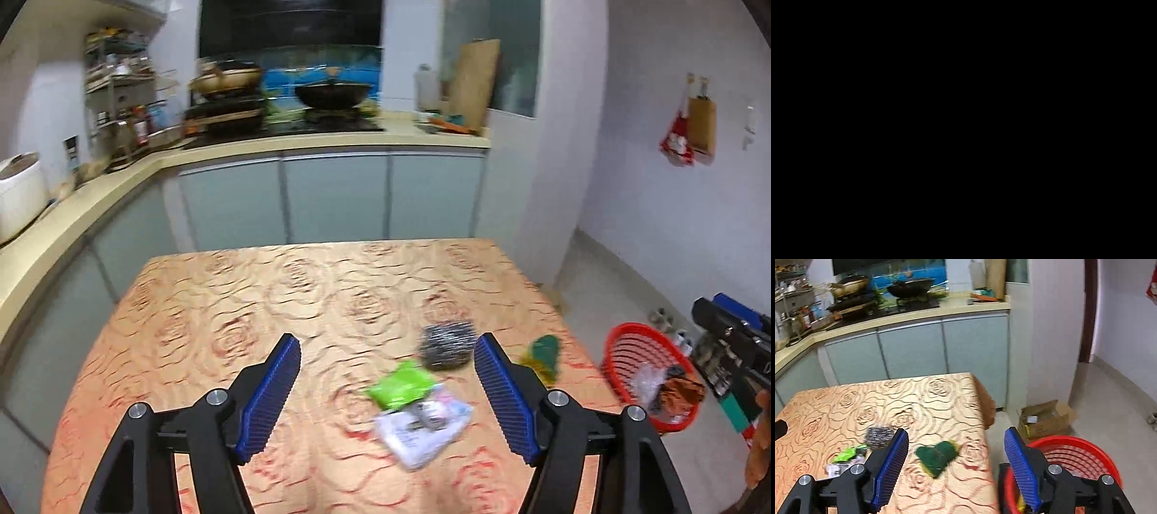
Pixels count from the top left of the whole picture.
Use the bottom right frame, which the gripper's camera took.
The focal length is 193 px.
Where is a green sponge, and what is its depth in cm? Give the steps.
Position in the image: (938, 456)
Edge pixels: (927, 445), (949, 465)
Apparent size = √((949 - 927)² + (465 - 445)²) = 30 px
True size ≈ 4.6 cm
Distance from the camera = focal length × true size / apparent size = 193 × 4.6 / 30 = 29.6 cm
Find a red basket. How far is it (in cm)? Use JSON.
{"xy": [1083, 454], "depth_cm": 29.0}
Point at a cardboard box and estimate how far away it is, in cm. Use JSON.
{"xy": [1046, 419], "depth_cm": 99.2}
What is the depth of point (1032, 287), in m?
0.696
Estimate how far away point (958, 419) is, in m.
0.382
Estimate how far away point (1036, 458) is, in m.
0.084
